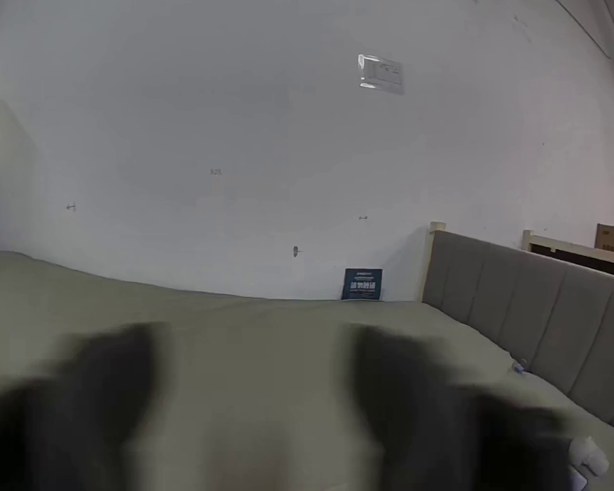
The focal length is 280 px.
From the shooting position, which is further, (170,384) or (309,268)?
(309,268)

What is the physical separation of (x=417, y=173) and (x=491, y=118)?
63.7cm

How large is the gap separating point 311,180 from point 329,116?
0.269 meters

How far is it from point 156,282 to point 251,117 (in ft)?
2.491

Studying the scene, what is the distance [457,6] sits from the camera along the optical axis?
103.3cm

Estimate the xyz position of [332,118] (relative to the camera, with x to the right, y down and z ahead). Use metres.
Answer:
(0.115, -0.500, 1.020)

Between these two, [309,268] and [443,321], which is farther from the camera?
[309,268]

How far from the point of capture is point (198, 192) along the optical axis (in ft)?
3.167

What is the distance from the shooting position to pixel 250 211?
1.025 m

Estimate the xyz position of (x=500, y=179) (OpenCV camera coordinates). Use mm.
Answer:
(1089, -309, 1277)

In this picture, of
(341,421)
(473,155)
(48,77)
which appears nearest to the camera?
(341,421)

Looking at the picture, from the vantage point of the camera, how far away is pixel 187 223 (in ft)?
3.210

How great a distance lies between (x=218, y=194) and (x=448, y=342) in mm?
936

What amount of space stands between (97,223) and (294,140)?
2.894 feet

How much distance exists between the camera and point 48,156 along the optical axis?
30.56 inches

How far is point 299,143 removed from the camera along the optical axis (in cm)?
101.1

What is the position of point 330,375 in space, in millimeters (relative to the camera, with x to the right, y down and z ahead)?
(62, 307, 610)

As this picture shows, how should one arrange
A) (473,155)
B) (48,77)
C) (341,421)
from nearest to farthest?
(341,421) → (48,77) → (473,155)

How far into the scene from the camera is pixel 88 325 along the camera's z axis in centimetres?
56.0

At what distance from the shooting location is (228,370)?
56.8cm

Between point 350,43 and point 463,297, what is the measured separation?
1.099 m

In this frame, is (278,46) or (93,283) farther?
(278,46)

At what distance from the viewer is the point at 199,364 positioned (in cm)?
56.5
